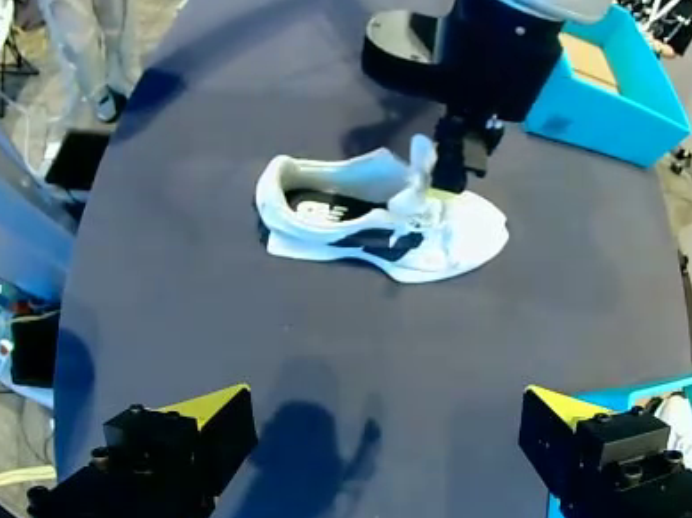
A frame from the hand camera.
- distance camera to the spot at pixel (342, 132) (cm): 49.6
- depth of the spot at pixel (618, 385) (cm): 41.4
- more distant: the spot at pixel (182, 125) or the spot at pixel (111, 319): spot at pixel (182, 125)
